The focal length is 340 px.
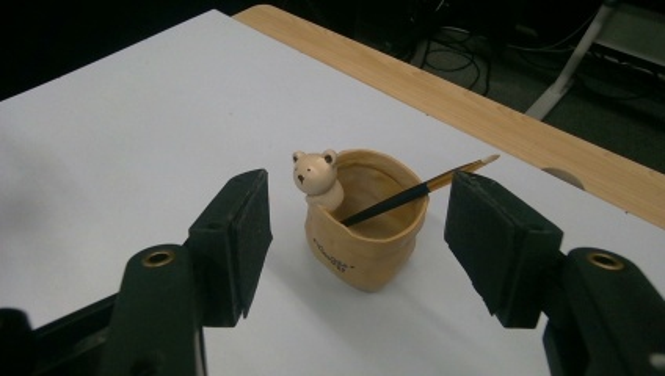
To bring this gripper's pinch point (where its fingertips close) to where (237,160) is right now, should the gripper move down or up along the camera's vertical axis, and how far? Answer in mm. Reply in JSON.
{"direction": "up", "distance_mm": 34}

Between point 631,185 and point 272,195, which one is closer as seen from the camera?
point 272,195

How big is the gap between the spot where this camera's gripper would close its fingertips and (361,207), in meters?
0.164

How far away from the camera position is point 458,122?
0.405 meters

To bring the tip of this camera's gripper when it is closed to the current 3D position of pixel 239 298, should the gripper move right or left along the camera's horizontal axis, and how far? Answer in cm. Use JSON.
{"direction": "left", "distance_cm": 3.0}

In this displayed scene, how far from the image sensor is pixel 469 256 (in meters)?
0.092

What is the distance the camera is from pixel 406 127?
1.217 ft

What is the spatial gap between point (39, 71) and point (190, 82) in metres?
0.384

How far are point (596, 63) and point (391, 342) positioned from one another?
6.808ft

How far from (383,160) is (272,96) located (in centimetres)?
22.0

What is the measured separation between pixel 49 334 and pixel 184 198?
272mm

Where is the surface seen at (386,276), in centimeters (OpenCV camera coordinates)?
(3.8, 6.2, 23.7)

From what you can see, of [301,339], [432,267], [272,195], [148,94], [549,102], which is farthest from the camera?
[549,102]

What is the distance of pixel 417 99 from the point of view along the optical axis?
433 millimetres

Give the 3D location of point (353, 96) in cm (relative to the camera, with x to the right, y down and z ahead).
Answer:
(2.6, -10.9, 40.6)

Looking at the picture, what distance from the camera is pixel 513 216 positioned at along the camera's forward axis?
7.5 centimetres

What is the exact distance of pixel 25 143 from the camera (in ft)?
1.197

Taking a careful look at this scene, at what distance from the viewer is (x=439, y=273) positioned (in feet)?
0.871

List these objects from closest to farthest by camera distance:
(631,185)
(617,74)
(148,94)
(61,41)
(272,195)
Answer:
(272,195), (631,185), (148,94), (61,41), (617,74)

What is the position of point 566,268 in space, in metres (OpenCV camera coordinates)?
(0.047, 0.016, 0.068)

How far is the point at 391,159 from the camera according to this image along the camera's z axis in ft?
0.773

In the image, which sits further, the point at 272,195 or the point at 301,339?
the point at 272,195

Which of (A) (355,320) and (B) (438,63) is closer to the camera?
(A) (355,320)

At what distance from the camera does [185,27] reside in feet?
1.702

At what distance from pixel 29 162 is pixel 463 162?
44.1cm

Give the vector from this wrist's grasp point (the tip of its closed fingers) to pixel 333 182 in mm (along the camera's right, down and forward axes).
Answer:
(-8, -10, 94)

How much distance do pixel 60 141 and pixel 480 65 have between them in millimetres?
1781
